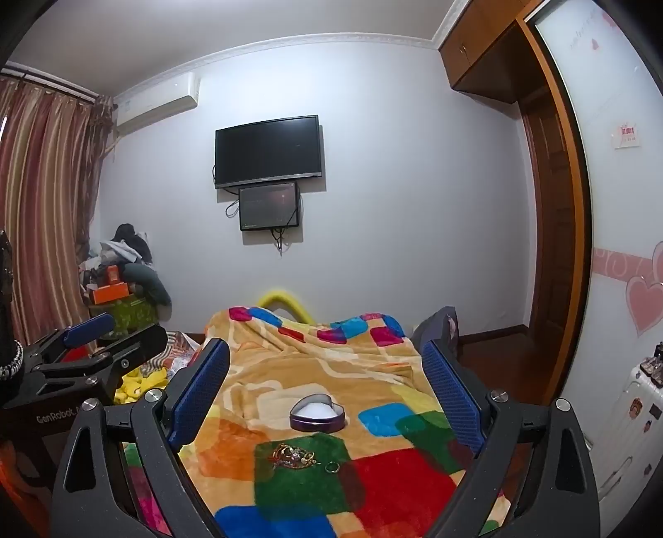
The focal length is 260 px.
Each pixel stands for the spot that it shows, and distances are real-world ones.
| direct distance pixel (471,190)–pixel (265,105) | 164 centimeters. |
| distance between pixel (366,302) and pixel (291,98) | 157 centimeters. |
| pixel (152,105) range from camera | 138 centimeters. |
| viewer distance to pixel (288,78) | 149 centimeters. |
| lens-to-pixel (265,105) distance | 153 centimeters. |
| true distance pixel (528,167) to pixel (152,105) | 315 centimeters. |
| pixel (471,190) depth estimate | 160 centimeters. |
